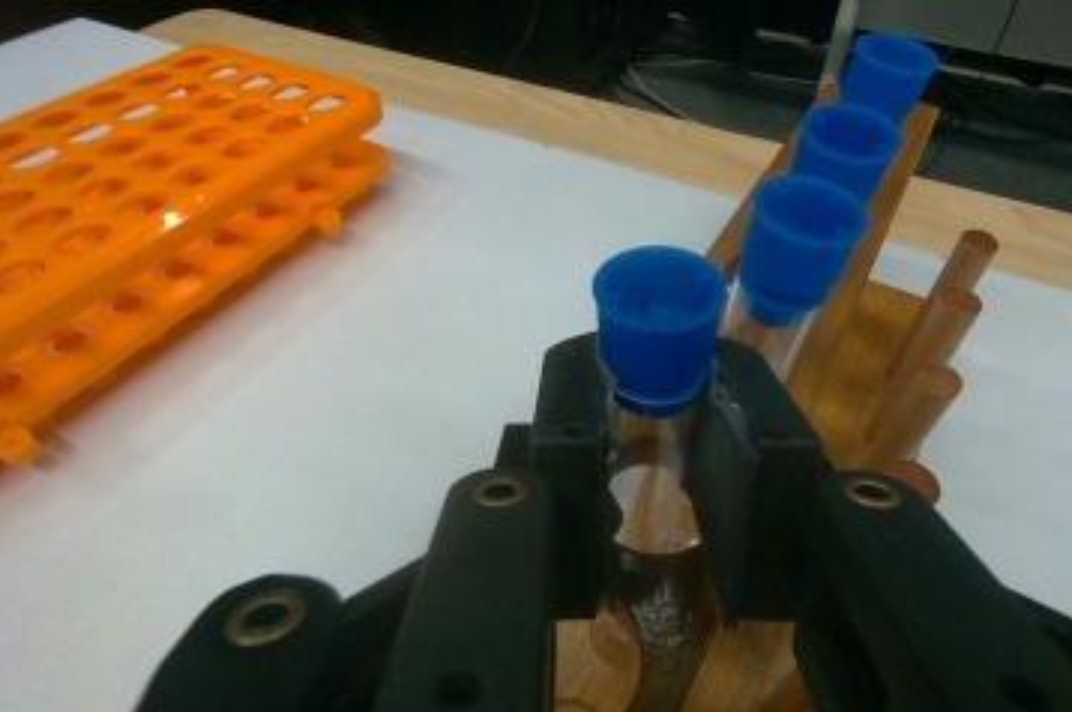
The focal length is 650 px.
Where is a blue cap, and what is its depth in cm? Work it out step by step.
Location: (806, 228)
Opposite edges: (785, 322), (818, 179)
Size in the image = √((818 − 785)² + (322 − 179)²) = 147 px
Real size ≈ 1.8 cm
Depth = focal length × real size ÷ size in the image = 650 × 1.8 ÷ 147 = 8.0 cm
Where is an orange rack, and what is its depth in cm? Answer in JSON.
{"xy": [136, 189], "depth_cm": 23.6}
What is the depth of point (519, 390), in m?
0.232
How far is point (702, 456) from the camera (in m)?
0.089
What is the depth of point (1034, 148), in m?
1.555
